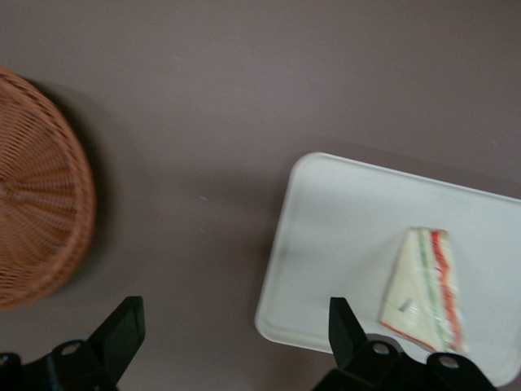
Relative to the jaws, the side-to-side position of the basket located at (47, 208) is 25.7 cm left.
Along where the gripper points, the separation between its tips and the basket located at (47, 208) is 23.6 cm.
